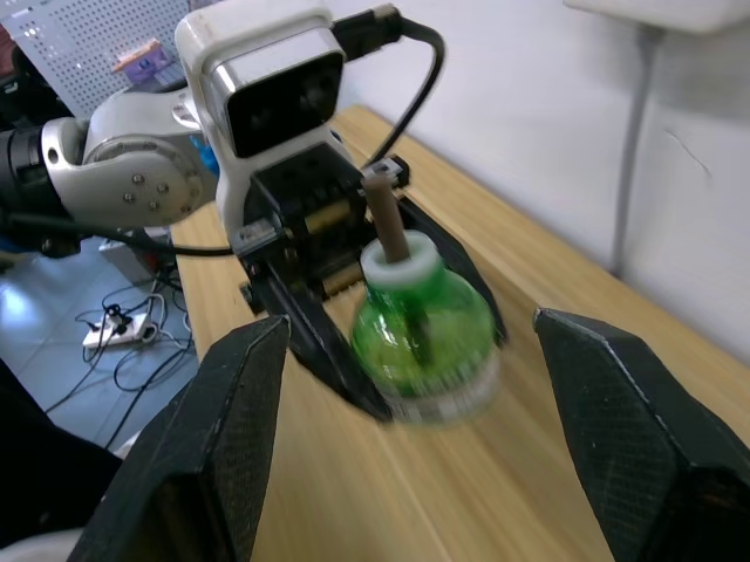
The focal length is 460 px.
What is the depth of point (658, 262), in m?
0.330
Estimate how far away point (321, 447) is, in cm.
28.8
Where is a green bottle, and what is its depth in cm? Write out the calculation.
Pixel: (423, 334)
Opposite edges: (368, 246), (472, 410)
Size in pixels = sqrt((472 - 368)^2 + (410 - 246)^2) = 194 px
Actual size: about 6.1 cm
Depth = focal length * actual size / size in pixels = 460 * 6.1 / 194 = 14.5 cm
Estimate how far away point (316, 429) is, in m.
0.297
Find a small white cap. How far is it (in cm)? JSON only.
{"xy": [404, 274], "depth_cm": 13.0}
